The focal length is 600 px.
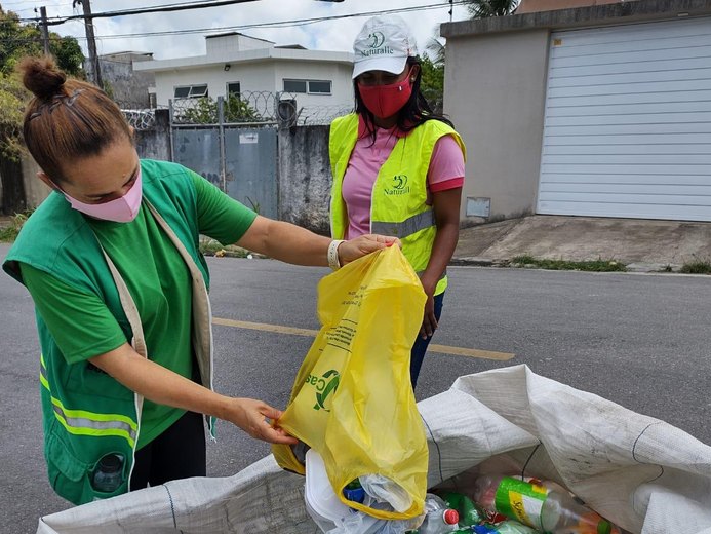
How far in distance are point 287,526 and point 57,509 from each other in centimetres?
128

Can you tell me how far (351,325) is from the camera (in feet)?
4.81

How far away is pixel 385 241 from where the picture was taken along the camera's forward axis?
1.61 meters

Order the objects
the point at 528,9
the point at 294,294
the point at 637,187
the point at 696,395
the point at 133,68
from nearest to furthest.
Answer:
1. the point at 696,395
2. the point at 294,294
3. the point at 637,187
4. the point at 528,9
5. the point at 133,68

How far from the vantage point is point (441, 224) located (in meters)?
2.04

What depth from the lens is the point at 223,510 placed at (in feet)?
5.77

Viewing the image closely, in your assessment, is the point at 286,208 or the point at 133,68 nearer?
the point at 286,208

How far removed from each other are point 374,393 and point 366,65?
112cm

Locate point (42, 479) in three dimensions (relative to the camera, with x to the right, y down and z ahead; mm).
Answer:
(-1459, 987, 2782)

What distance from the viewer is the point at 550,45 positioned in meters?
9.51

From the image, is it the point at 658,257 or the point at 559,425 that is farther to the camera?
the point at 658,257

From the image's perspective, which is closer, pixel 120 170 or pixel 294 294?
pixel 120 170

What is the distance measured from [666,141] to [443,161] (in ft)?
27.3

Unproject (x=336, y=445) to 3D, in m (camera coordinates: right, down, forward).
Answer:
(-0.04, 0.40, 1.35)

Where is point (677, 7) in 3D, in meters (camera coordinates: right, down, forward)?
(4.48, -3.61, 8.43)

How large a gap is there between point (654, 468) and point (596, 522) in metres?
0.33

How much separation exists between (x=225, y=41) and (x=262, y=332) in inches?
1048

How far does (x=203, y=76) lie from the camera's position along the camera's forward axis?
26.7 m

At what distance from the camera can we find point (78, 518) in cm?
152

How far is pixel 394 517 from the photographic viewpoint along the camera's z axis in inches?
53.5

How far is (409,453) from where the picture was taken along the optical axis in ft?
4.54

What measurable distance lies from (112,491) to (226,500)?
12.5 inches

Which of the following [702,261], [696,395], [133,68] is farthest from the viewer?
[133,68]
